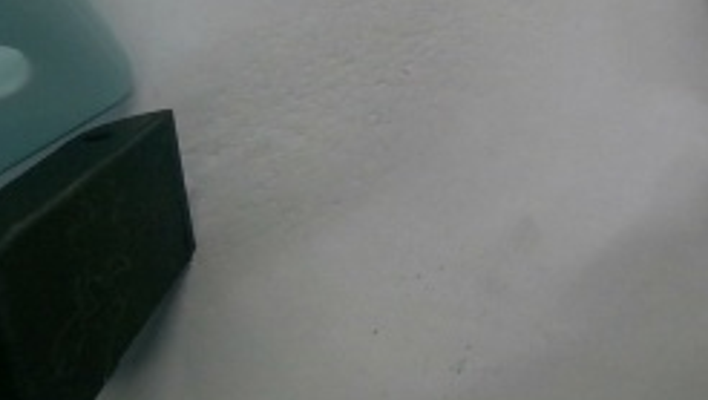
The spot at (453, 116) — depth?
Around 10 cm.
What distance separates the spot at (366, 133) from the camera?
The spot at (366, 133) sits about 10 cm away.
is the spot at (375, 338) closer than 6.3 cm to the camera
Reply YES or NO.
NO
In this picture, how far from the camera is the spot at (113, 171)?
Its depth is about 8 cm.
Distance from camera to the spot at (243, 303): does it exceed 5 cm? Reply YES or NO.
YES
